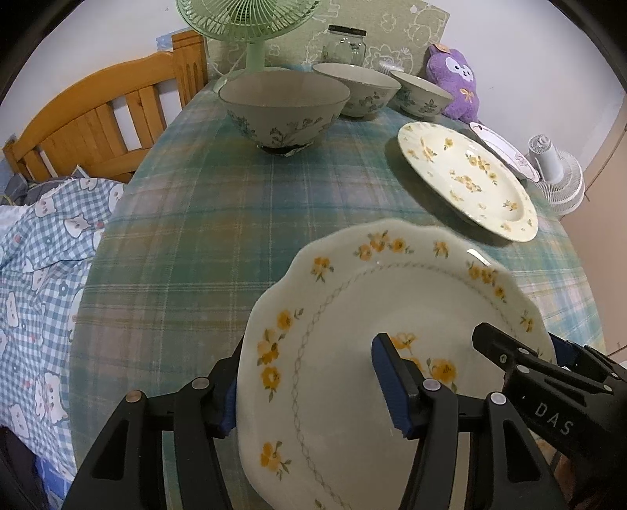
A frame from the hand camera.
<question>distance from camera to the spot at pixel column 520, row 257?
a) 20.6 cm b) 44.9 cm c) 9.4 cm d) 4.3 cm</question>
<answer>a</answer>
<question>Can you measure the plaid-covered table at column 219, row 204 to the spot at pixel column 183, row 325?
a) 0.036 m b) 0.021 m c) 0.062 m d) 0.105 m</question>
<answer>d</answer>
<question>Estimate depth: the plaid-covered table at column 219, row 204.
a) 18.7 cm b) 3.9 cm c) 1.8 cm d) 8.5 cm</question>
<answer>a</answer>
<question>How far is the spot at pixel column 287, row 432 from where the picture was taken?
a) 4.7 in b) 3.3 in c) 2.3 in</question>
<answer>b</answer>
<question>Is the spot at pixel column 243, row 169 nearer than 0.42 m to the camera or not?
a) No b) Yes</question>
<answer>b</answer>
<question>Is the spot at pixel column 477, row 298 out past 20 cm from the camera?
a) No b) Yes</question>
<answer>a</answer>
